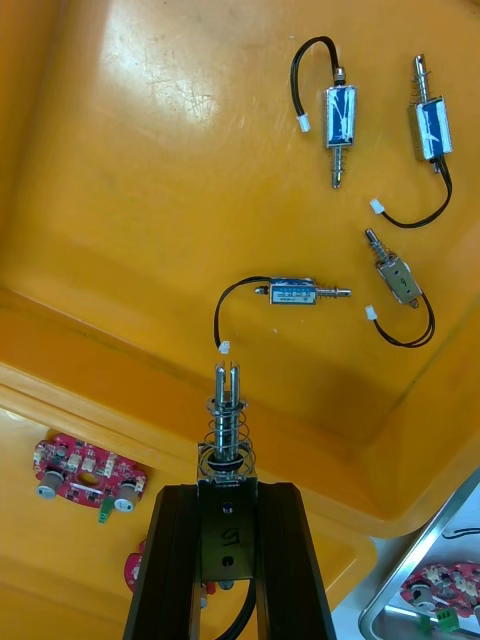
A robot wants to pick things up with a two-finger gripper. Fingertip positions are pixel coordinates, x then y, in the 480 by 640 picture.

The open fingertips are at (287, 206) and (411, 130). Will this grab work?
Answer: No

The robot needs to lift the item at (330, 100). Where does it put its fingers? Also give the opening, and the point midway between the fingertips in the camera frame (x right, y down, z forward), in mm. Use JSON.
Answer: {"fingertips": [[284, 148], [375, 85]], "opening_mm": 58, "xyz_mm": [55, -108, 218]}

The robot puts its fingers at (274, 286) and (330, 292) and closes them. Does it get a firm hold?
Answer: No

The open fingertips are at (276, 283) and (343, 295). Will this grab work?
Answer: No

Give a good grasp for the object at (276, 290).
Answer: [[300, 315], [304, 261]]

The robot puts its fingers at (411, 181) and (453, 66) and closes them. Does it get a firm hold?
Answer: Yes

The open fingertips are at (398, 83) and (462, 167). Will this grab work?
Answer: No

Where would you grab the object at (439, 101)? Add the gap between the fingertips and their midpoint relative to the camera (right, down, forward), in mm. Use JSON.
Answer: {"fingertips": [[394, 149], [462, 125]], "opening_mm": 38, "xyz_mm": [113, -98, 222]}

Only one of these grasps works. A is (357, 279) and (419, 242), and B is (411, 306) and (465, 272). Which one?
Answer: A

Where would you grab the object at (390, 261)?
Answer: [[365, 285], [418, 250]]

